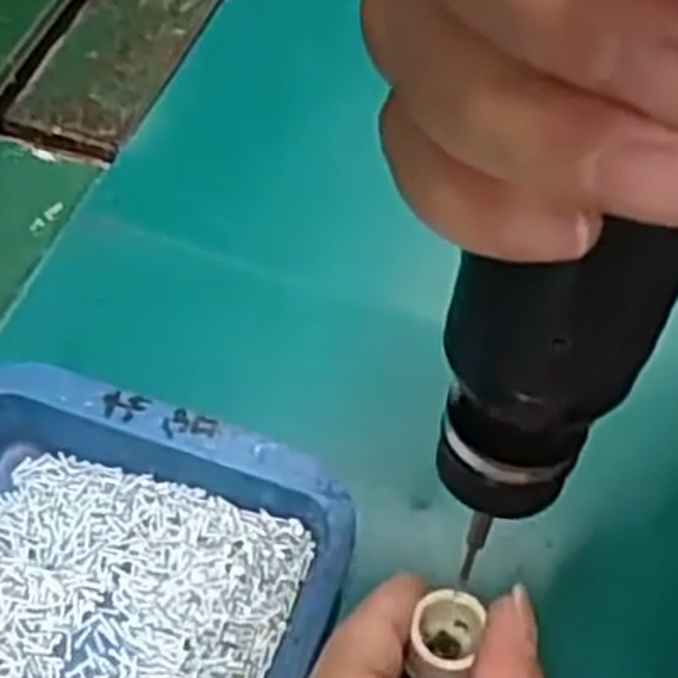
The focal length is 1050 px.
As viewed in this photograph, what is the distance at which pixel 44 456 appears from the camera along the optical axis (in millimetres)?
298

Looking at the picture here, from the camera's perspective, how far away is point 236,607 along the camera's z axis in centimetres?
27.0

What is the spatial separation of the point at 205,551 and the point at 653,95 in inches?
7.82

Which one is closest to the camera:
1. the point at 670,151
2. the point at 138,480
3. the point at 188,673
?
the point at 670,151

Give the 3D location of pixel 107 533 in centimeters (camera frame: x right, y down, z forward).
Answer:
(-6.4, 5.4, 28.5)

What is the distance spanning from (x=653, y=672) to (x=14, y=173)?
26.1cm

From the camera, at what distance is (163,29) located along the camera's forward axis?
40.5 centimetres

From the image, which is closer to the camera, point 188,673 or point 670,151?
point 670,151

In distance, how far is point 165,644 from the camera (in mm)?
268

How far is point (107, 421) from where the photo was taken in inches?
11.15

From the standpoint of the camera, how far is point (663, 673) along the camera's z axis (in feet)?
0.91

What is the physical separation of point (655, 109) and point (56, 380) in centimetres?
21.0

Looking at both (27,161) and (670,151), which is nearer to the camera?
(670,151)

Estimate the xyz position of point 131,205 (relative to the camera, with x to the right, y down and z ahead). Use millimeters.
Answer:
(-71, -45, 355)

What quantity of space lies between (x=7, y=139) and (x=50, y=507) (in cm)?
15.1

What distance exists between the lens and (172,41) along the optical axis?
0.40m

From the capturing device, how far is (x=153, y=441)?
282mm

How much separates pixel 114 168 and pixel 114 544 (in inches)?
5.57

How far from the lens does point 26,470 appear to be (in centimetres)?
29.7

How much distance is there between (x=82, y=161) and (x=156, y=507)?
142 millimetres

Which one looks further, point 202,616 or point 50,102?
point 50,102

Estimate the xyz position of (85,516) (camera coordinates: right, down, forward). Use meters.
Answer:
(-0.071, 0.049, 0.288)

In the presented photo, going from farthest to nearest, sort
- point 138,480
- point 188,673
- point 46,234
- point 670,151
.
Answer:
point 46,234 > point 138,480 > point 188,673 > point 670,151
